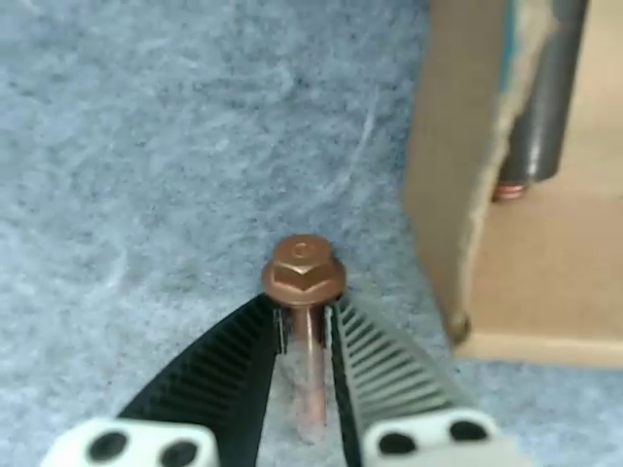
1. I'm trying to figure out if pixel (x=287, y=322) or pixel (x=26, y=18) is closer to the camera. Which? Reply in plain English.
Of pixel (x=287, y=322) and pixel (x=26, y=18), nearest the camera position is pixel (x=26, y=18).
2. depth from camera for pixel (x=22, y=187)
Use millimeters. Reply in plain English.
Along the camera's viewing axis, pixel (x=22, y=187) is 109 millimetres out.
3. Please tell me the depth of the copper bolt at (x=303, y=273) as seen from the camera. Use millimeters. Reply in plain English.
The depth of the copper bolt at (x=303, y=273) is 105 millimetres.
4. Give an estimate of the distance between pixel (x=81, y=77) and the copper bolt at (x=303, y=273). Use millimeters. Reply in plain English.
Going straight from pixel (x=81, y=77) to the copper bolt at (x=303, y=273) covers 65 millimetres.
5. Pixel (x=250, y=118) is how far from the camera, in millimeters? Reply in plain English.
In this image, the depth of pixel (x=250, y=118) is roughly 96 millimetres.
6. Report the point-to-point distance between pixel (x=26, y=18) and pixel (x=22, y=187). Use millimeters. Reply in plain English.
The direct distance between pixel (x=26, y=18) and pixel (x=22, y=187) works out to 40 millimetres.
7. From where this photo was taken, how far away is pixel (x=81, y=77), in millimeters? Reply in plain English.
The distance from the camera to pixel (x=81, y=77) comes out to 95 millimetres.
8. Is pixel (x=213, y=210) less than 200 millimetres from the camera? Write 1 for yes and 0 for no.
1
